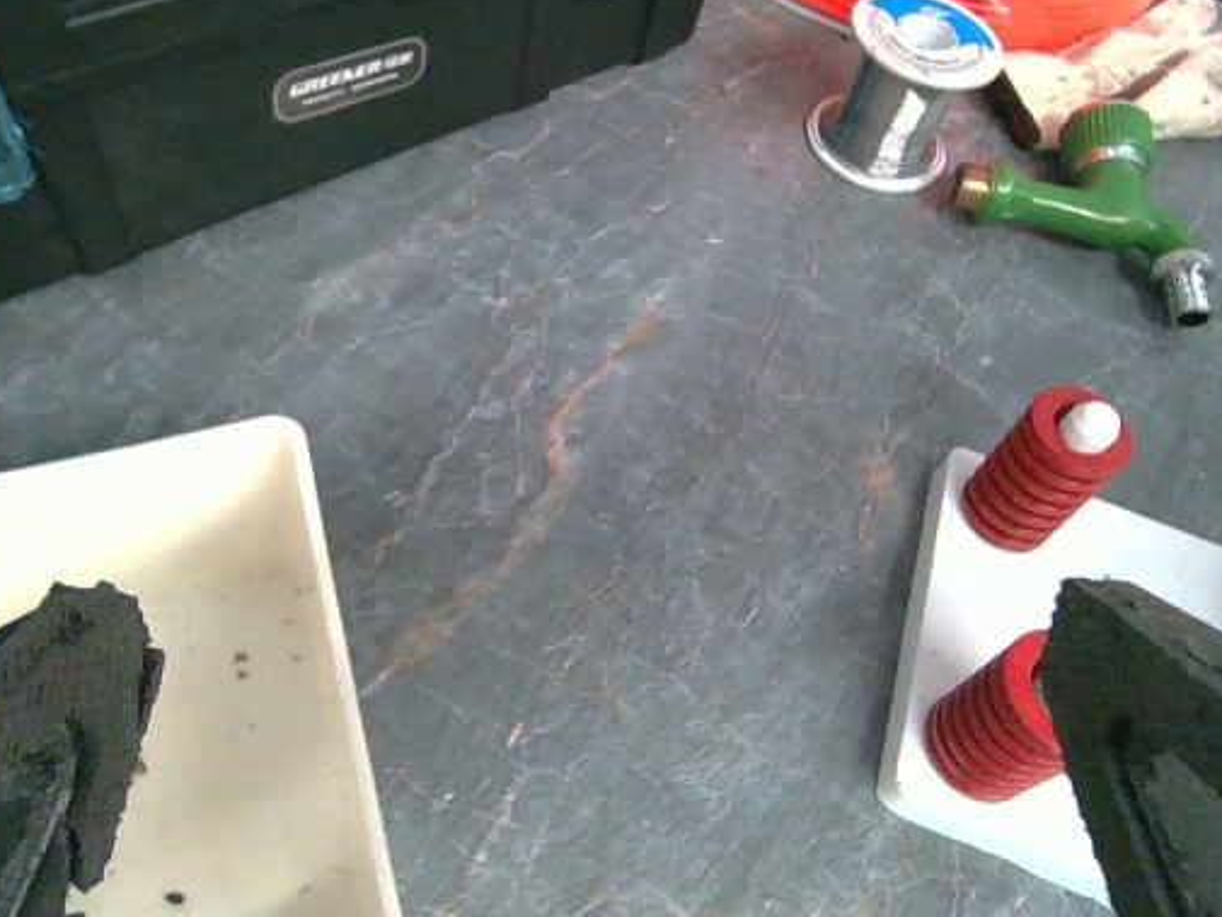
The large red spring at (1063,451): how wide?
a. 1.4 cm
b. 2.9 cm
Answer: b
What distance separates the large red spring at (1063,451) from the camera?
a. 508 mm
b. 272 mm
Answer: b
